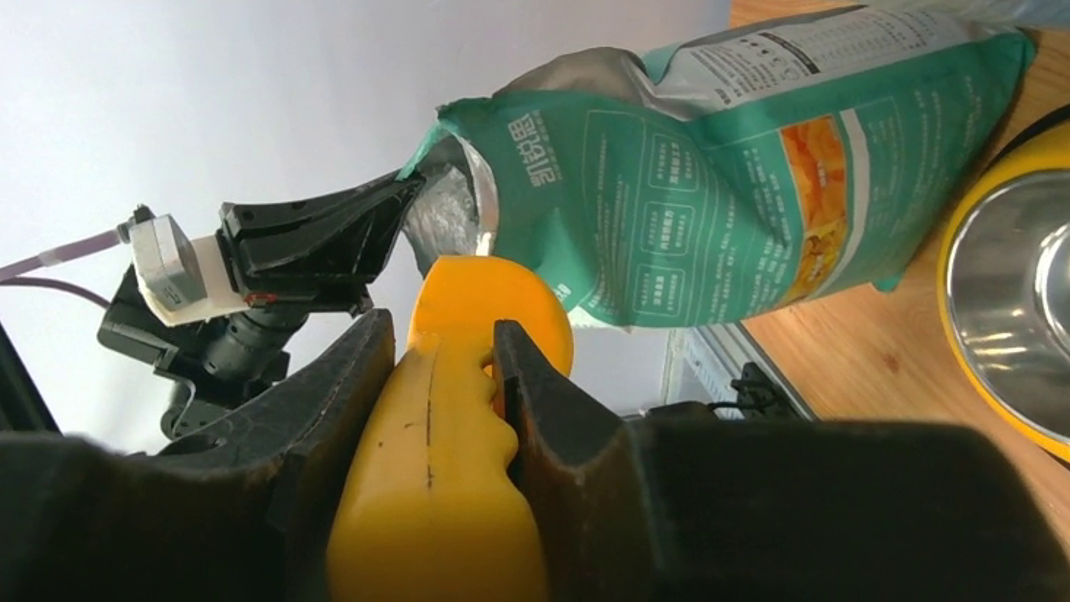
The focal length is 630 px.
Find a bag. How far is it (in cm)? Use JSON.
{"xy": [713, 178], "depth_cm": 32.8}
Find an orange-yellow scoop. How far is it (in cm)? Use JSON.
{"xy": [434, 539], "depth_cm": 6.8}
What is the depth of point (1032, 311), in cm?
35.4
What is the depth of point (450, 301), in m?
0.166
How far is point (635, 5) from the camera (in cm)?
71.2
